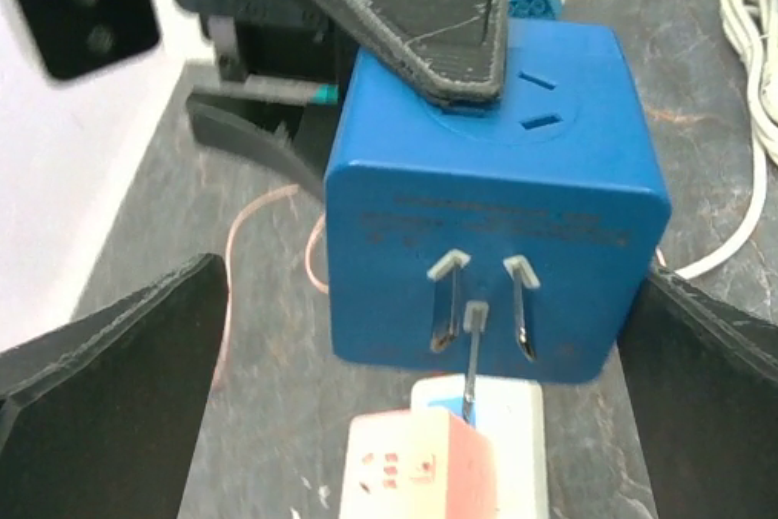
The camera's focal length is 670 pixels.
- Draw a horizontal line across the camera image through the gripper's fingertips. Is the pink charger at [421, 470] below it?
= Yes
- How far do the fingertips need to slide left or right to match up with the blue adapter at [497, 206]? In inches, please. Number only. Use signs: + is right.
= 0.6
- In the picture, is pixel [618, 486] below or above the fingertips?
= Below
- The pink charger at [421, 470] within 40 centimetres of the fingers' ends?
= Yes
